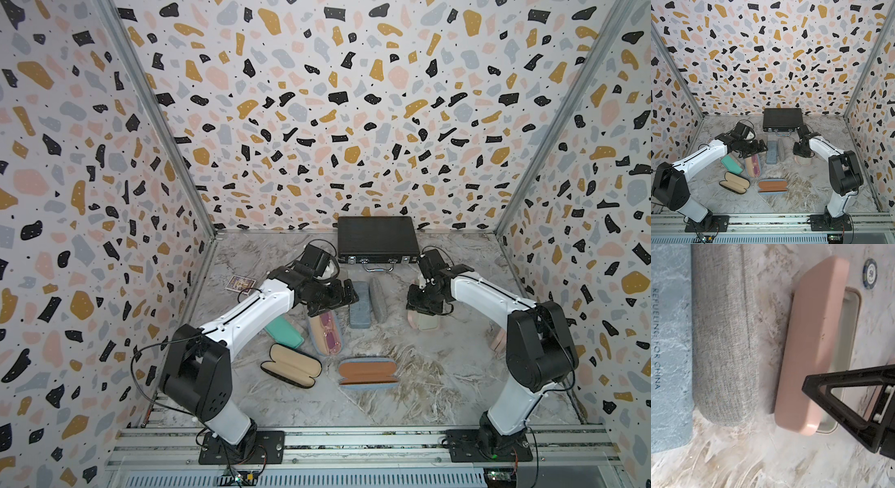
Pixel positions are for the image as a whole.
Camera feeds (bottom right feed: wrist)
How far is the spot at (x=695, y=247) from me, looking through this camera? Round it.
Roughly 0.21 m.
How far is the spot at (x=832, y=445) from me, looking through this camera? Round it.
Roughly 0.46 m.
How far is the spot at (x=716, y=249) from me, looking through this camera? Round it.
Roughly 0.20 m.
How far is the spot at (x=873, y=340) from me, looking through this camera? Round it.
Roughly 0.53 m.
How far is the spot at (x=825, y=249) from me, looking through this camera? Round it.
Roughly 0.40 m.
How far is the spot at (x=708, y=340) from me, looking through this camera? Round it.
Roughly 0.21 m.
